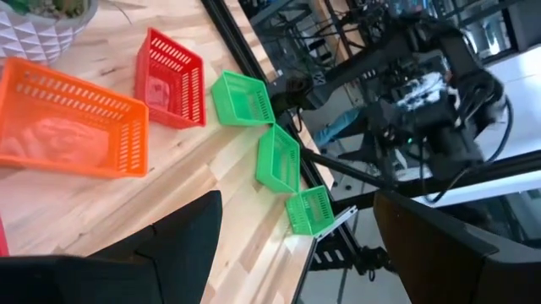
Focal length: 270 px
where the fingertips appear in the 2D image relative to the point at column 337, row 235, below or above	above
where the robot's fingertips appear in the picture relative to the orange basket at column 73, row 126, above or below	below
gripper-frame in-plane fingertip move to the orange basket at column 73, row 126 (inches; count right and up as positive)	(-10.9, -1.3)
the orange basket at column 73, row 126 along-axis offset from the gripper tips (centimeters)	25.8
